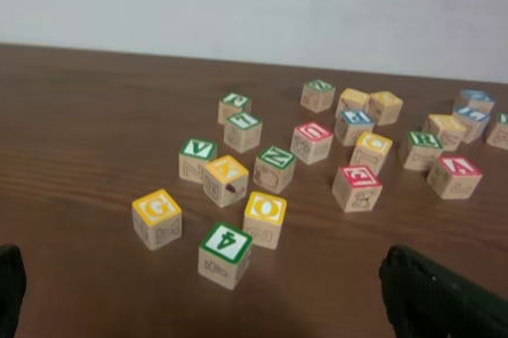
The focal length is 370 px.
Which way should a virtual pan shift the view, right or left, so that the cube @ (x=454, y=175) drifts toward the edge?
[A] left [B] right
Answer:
[A] left
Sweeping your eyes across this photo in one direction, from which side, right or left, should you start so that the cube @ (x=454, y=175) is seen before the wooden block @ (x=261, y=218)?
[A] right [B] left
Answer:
[A] right
